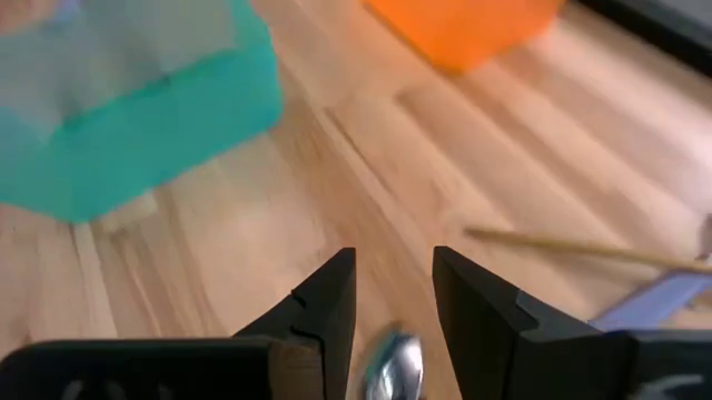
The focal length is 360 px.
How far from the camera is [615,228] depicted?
20.8 centimetres

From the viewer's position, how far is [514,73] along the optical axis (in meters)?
0.271

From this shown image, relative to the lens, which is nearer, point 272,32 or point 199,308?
point 199,308

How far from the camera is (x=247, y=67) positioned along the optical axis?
0.695 feet

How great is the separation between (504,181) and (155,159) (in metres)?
0.221

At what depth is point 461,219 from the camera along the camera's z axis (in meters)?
0.219

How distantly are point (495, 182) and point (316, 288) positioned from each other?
0.183m

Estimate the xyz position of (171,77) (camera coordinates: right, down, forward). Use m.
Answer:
(-0.162, -0.105, 0.304)

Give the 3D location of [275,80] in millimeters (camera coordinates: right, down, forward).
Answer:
(-56, -78, 233)

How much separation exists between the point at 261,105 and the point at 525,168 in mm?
178

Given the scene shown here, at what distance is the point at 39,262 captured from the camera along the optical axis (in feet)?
0.751

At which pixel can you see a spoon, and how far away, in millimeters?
(392, 365), 181 millimeters

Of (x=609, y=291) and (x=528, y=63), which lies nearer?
(x=609, y=291)

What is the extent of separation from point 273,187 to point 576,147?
0.202m

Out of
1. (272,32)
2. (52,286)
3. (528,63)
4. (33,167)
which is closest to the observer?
(33,167)

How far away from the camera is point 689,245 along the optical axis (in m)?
0.199

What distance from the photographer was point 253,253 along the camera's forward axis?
0.720ft

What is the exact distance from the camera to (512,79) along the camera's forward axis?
0.268 m
